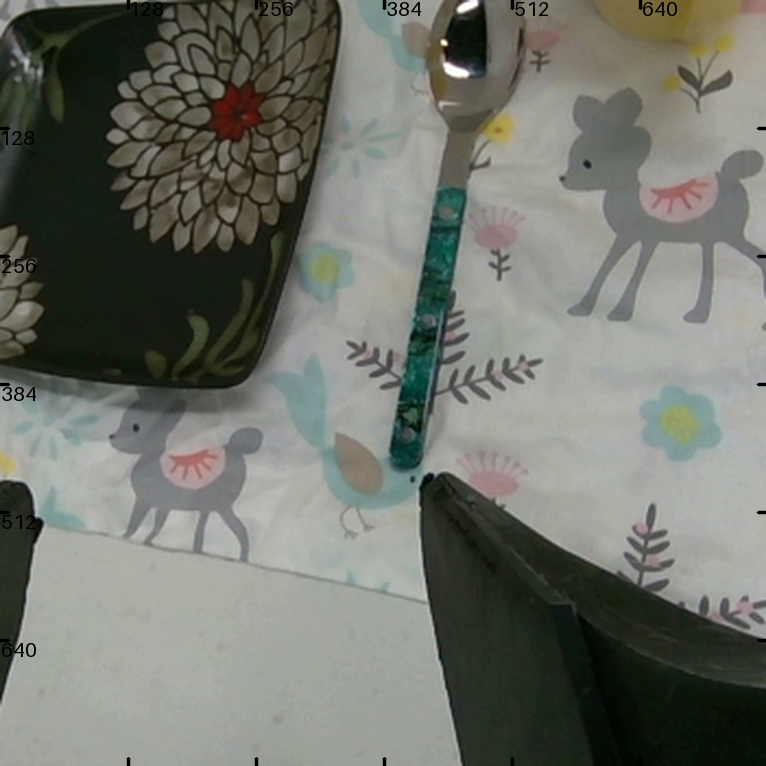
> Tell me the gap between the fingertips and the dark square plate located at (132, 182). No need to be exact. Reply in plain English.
From the fingertips, the distance to the dark square plate located at (132, 182) comes to 29 centimetres.
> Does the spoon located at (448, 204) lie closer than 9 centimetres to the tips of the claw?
No
